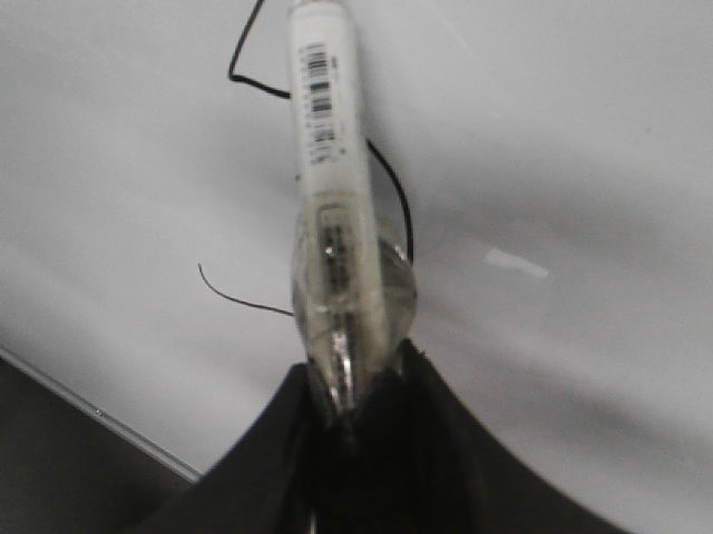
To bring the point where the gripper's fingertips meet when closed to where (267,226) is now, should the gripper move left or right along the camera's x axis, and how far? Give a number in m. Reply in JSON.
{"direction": "left", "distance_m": 0.033}

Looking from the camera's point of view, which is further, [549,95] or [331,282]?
[549,95]

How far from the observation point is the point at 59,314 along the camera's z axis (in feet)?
1.068

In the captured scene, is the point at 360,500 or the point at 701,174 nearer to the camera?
the point at 360,500

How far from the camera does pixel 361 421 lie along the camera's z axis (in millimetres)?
91

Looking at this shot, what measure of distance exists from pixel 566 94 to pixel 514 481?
83 mm

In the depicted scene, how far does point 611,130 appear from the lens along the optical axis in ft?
0.388

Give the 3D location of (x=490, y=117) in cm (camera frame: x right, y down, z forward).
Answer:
(3.2, -3.2, 13.0)

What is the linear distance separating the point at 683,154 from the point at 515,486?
8.2cm

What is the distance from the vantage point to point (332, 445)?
0.081 metres

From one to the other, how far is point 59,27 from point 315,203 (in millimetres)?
141

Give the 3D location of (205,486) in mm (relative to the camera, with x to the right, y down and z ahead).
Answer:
(-19, 30, 71)

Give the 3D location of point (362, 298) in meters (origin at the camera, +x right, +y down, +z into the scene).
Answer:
(0.002, 0.008, 0.100)

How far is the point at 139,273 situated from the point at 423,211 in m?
0.154

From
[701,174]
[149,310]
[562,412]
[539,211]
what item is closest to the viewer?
[701,174]

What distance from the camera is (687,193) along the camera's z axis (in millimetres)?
118

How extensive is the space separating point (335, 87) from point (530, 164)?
0.054 metres

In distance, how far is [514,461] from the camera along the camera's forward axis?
7.6cm

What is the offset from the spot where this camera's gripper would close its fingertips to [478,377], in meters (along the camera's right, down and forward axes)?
(0.038, 0.009, 0.064)

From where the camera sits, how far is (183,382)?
0.296 metres

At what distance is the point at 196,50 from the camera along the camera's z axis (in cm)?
16.3

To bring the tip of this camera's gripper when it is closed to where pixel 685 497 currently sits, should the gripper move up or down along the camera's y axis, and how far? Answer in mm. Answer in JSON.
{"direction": "down", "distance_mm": 42}

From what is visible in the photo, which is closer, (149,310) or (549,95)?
(549,95)

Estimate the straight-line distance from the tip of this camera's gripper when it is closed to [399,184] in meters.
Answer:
0.064

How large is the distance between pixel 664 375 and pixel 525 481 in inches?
3.78

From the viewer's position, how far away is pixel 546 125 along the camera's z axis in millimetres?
124

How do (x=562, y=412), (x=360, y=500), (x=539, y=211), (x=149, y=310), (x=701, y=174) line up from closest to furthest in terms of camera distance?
(x=360, y=500) < (x=701, y=174) < (x=539, y=211) < (x=562, y=412) < (x=149, y=310)
